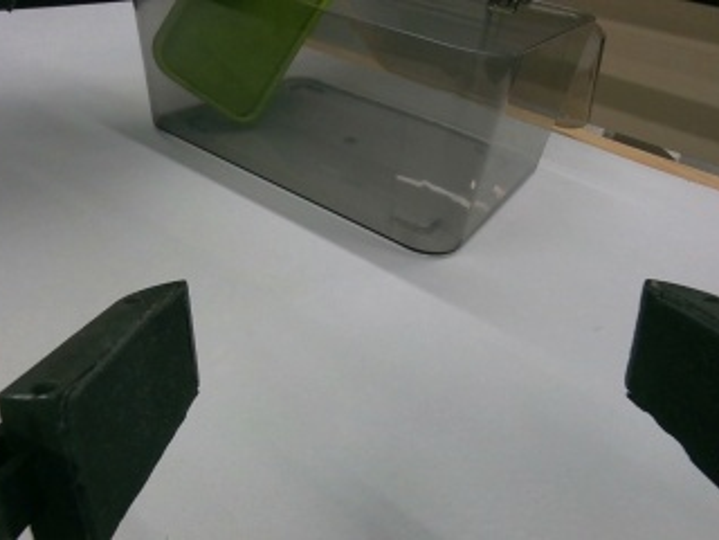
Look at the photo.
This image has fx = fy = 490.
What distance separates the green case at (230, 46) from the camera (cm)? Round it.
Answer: About 25 cm.
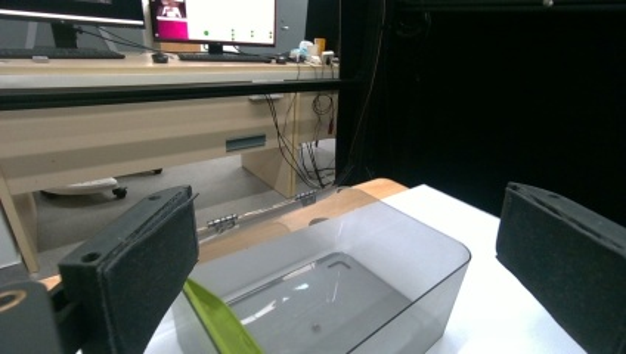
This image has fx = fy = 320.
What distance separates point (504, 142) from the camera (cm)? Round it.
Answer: About 120 cm.
